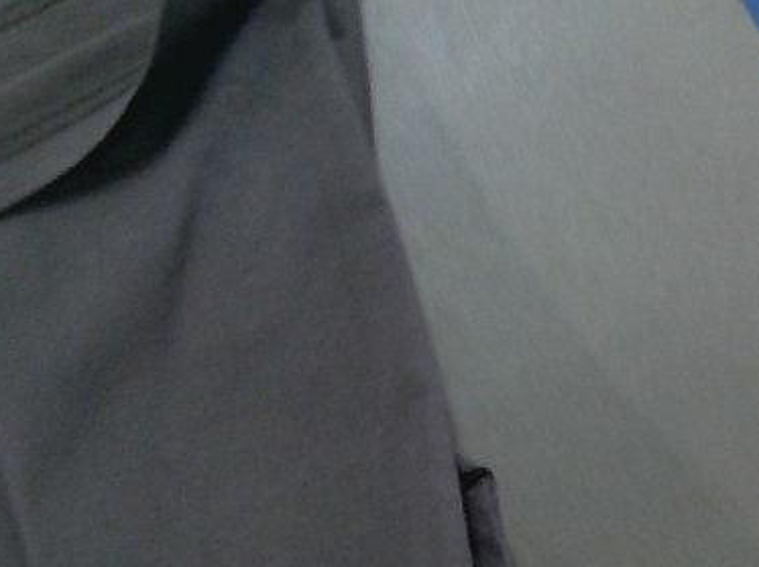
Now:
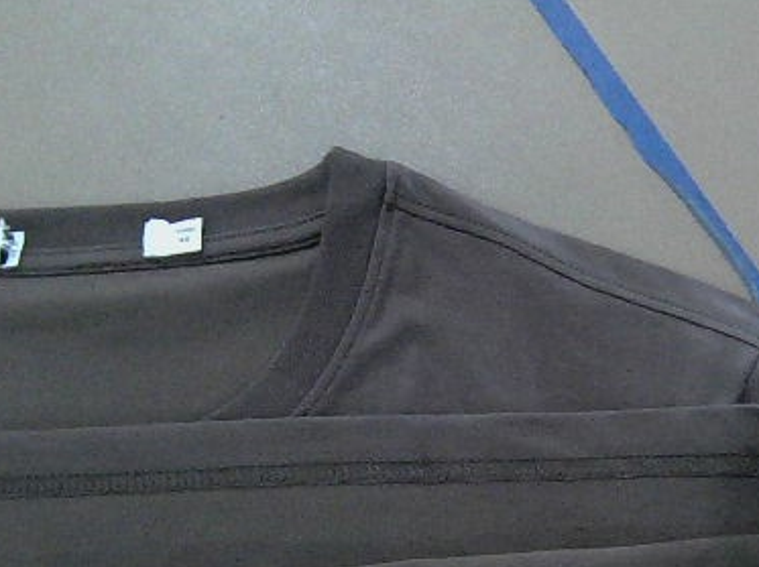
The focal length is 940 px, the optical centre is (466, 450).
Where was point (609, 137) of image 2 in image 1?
out of view
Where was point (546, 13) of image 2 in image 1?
out of view
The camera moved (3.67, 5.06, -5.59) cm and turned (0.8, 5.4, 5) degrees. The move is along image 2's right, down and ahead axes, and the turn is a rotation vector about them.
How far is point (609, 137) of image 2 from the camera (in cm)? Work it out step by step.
In image 1: out of view, so can't triangulate
Depth ≈ 31.3 cm
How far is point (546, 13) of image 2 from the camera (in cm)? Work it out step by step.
In image 1: out of view, so can't triangulate
Depth ≈ 32.0 cm
